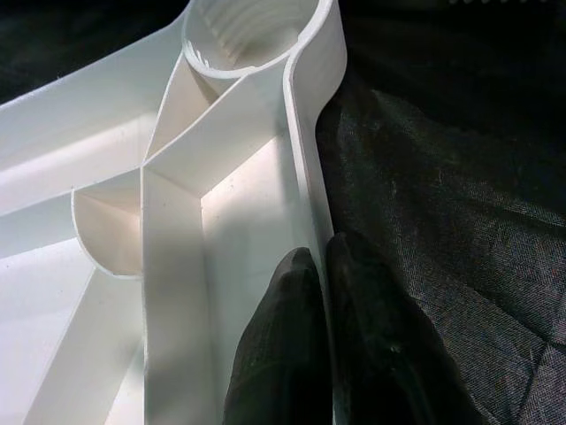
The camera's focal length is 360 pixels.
### farther from camera: pixel (375, 199) than the empty corner socket located at (253, 30)? True or false?
False.

### Checking: how far is pixel (416, 142) from my camera right now? Use a full sentence.
Pixel (416, 142) appears at a camera distance of 122 millimeters.

### How far off is pixel (379, 118) from whoever took this picture? Use a full sentence.
The camera sees pixel (379, 118) at a depth of 131 millimeters.

### Distance from camera to pixel (256, 98): does it exceed 180 millimeters? True or false?
False.

### Report the depth value at pixel (226, 98). Use a full sentence.
Pixel (226, 98) sits 117 millimeters from the camera.

### What's the range from the camera to pixel (395, 214)? Use a full sentence.
The distance from the camera to pixel (395, 214) is 117 millimeters.

### Estimate the camera's range to pixel (419, 43). Use a full sentence.
Seen from the camera, pixel (419, 43) lies at a depth of 133 millimeters.

